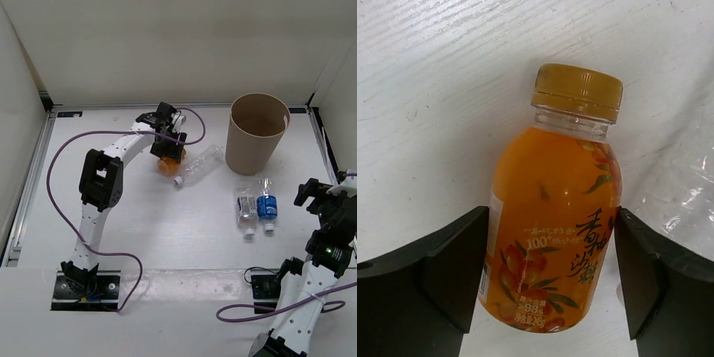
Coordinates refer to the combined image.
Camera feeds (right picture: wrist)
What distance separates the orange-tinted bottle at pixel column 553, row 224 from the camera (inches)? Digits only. 4.5
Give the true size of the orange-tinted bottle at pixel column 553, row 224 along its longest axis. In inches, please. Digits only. 4.4
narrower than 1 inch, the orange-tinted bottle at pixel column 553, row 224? nope
